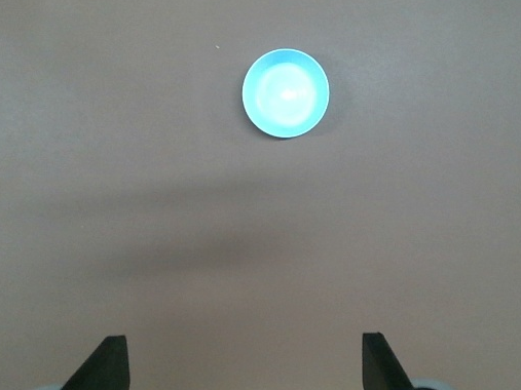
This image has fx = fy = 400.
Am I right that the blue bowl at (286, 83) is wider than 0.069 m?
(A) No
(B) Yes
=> B
